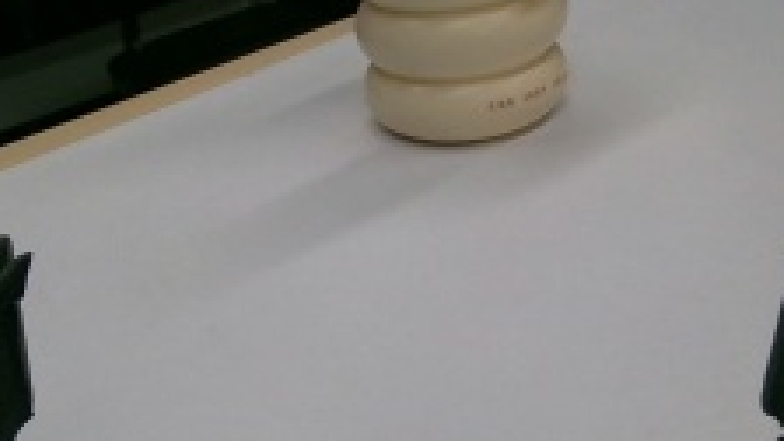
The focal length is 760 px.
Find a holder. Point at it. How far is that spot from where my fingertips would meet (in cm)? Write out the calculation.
Where the fingertips would meet: pixel (411, 276), depth ≈ 11.2 cm
Holder: pixel (460, 12), depth ≈ 33.4 cm
Ahead = object depth − fingertip depth = 33.4 − 11.2 = 22.2 cm
Right of the fingertips ≈ 4.2 cm
Down from the fingertips ≈ -11.3 cm
Straight-line distance = √(ahead² + right² + down²) = √(22.2² + 4.2² + (-11.3)²) = 25.3 cm
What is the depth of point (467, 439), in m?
0.217
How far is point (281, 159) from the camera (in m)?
0.392
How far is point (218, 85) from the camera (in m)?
0.517
